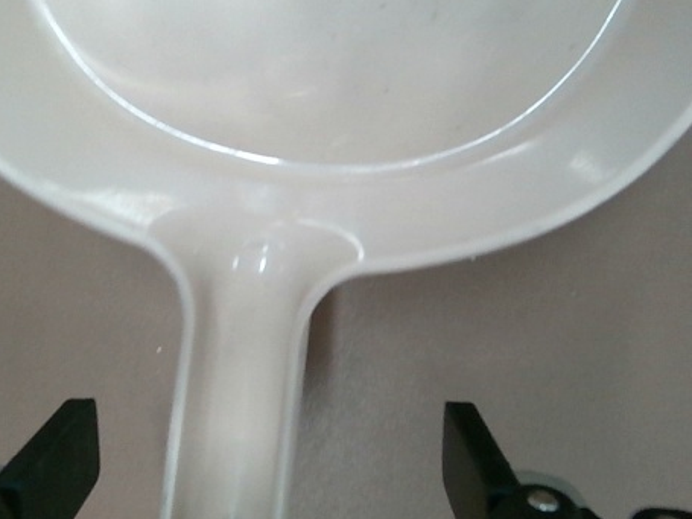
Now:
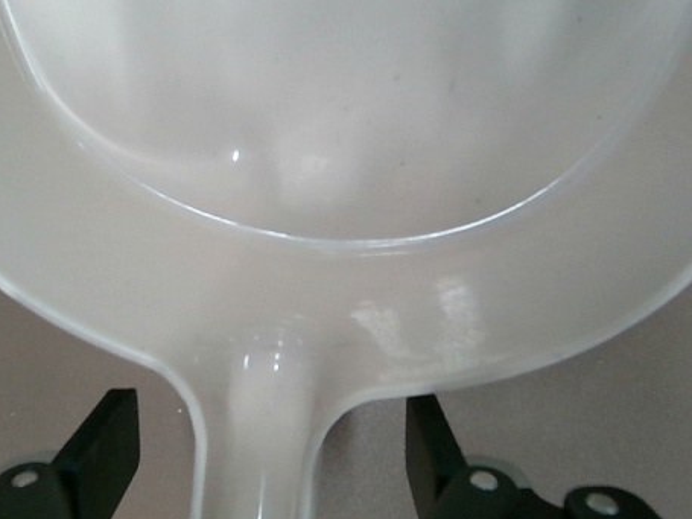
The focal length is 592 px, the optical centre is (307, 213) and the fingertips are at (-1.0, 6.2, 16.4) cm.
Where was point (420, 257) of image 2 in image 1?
[402, 180]
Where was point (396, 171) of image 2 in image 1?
[380, 97]
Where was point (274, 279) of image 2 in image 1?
[262, 194]
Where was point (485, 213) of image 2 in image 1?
[465, 140]
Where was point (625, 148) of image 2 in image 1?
[596, 69]
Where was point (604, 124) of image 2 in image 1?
[577, 49]
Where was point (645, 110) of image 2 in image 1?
[614, 34]
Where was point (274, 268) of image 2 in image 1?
[262, 186]
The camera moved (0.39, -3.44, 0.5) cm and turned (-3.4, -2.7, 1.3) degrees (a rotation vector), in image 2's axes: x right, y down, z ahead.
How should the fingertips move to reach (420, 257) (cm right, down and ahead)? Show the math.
Match in image 1: (402, 180)
Lens distortion: small
Corrected for the turn = (402, 180) rotated by (3.4, 2.7, -1.3) degrees = (430, 142)
Shift in y = 142 - 257 = -115 px
Pixels from centre = 142 - 213 = -71 px
Depth = (focal length · move down - pixels from centre · move ahead) / shift = (592 · (-3.44) - (-71) · 0.5) / (-115) = (-2036.48 - (-35.5)) / (-115) = -2000.98 / (-115) = 17.4 cm
Right of the camera = (x - centre x) · depth / focal length = (420 - 307) · 17.4 / 592 = 3.3 cm
Down from the camera = (y - centre y) · depth / focal length = (257 - 213) · 17.4 / 592 = 1.3 cm
From the fingertips = (right, down, depth) - fingertips = (3.3, 1.3, 17.4) - (-1.0, 6.2, 16.4) = (4.3, -4.9, 1.0) cm
Between the fingers? no
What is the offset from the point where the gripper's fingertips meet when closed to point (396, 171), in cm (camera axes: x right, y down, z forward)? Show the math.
Match in image 1: (380, 97)
Lens distortion: small
Corrected for the turn = (380, 97) rotated by (3.4, 2.7, -1.3) degrees = (407, 57)
Shift in y = 57 - 171 = -114 px
Pixels from centre = 57 - 213 = -156 px
Depth = (focal length · move down - pixels from centre · move ahead) / shift = (592 · (-3.44) - (-156) · 0.5) / (-114) = (-2036.48 - (-78)) / (-114) = -1958.48 / (-114) = 17.2 cm
Right of the camera = (x - centre x) · depth / focal length = (396 - 307) · 17.2 / 592 = 2.6 cm
Down from the camera = (y - centre y) · depth / focal length = (171 - 213) · 17.2 / 592 = -1.2 cm
From the fingertips = (right, down, depth) - fingertips = (2.6, -1.2, 17.2) - (-1.0, 6.2, 16.4) = (3.6, -7.4, 0.8) cm
Between the fingers? no
